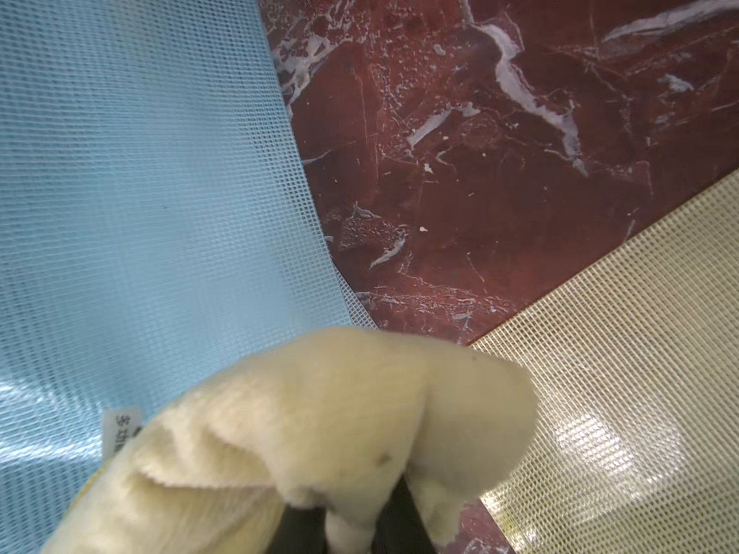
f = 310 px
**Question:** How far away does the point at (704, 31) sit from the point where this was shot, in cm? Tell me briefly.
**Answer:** Relative to the camera, the point at (704, 31) sits at a depth of 18.2 cm.

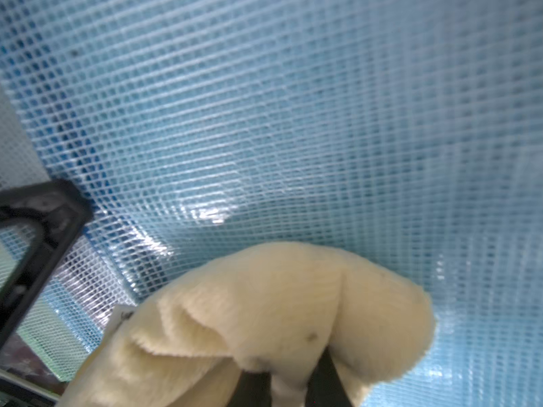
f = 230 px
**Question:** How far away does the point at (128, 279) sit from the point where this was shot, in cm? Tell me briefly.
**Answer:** Relative to the camera, the point at (128, 279) sits at a depth of 12.1 cm.

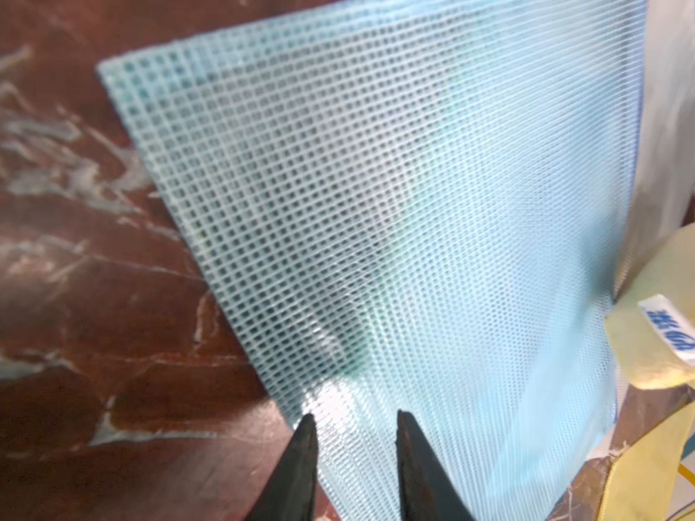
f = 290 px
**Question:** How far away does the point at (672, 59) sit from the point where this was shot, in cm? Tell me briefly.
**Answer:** Relative to the camera, the point at (672, 59) sits at a depth of 20.5 cm.

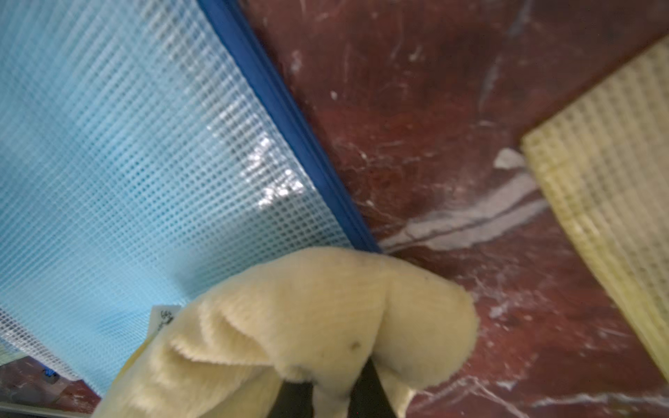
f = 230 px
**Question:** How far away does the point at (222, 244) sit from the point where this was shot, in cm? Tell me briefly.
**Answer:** Relative to the camera, the point at (222, 244) sits at a depth of 10.3 cm.

